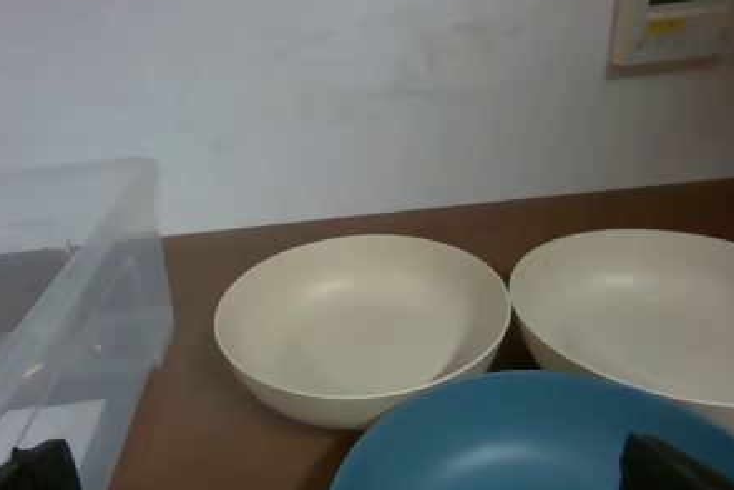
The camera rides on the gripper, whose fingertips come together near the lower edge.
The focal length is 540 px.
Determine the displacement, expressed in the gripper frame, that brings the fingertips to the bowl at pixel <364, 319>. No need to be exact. 2 cm to the right, 15 cm down, 31 cm forward.
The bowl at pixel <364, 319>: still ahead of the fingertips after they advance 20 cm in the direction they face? Yes.
